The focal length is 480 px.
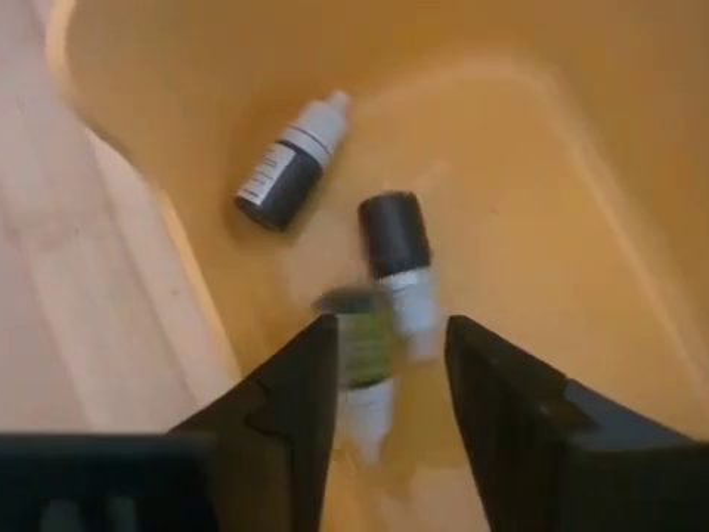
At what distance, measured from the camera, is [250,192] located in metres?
0.14

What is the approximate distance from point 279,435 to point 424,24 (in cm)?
13.0

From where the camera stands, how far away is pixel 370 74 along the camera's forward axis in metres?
0.15

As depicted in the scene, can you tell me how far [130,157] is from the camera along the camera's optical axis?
3.84 inches

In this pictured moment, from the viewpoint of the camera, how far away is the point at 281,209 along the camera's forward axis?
14.1cm

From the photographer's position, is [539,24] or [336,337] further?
[539,24]

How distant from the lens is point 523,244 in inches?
6.17

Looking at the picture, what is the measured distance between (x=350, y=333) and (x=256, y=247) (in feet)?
0.14

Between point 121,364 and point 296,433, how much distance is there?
0.11 metres

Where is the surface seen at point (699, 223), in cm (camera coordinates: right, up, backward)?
(9.8, 1.2, -13.7)

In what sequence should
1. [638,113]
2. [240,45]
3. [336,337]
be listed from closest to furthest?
[336,337], [240,45], [638,113]

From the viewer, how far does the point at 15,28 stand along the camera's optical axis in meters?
0.17

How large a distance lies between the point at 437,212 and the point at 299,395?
10.0 centimetres

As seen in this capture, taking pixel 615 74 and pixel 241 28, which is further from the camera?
pixel 615 74

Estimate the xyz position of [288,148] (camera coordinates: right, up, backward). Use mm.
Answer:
(-20, 35, -144)

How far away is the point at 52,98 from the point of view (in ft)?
0.54

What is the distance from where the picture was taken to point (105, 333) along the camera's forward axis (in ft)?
0.50

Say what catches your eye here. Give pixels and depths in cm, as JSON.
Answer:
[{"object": "blurred bottle", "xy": [364, 355], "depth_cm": 13.3}, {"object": "orange bin", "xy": [539, 148], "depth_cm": 16.1}, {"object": "dark-capped vial", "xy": [399, 266], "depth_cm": 14.2}]
